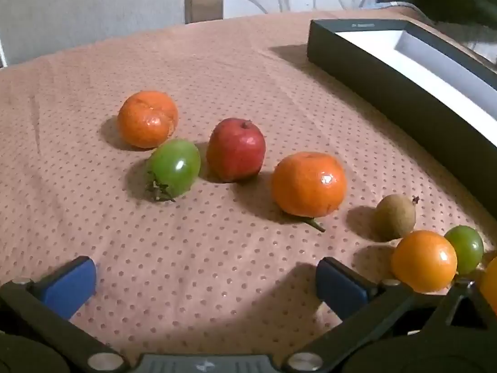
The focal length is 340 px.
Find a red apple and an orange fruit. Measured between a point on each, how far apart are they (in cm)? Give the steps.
Red apple: at (235, 150), depth ≈ 18.2 cm
Orange fruit: at (147, 115), depth ≈ 20.4 cm
Difference across the image ≈ 5.7 cm
Depth difference = 20.4 - 18.2 = 2.2 cm
Total distance = sqrt(difference across the image^2 + depth difference^2) = sqrt(5.7^2 + 2.2^2) = 6.1 cm
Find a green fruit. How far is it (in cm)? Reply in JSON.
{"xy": [467, 242], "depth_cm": 13.4}
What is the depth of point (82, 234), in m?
0.168
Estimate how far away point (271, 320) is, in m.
0.136
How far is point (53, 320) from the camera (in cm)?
7.8
